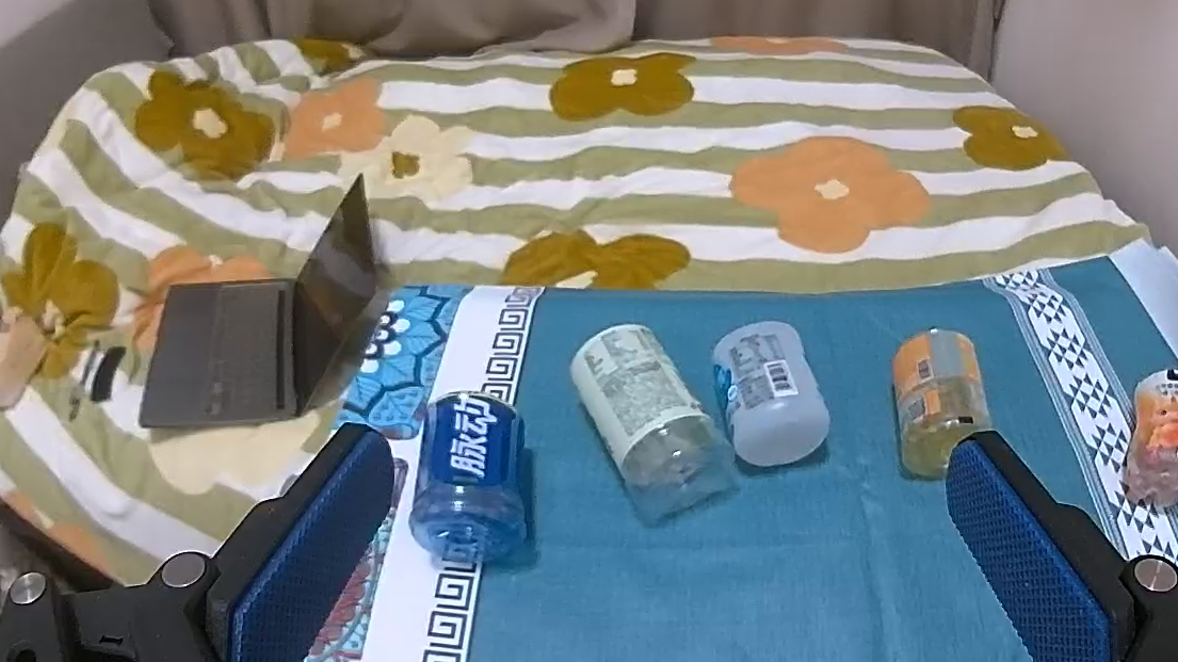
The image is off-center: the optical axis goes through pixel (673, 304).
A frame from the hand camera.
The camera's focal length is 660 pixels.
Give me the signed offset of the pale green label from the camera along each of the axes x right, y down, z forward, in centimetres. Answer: (-2.7, 8.1, 37.6)
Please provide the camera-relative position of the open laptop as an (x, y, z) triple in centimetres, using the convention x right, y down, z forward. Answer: (-55.2, 11.2, 75.6)
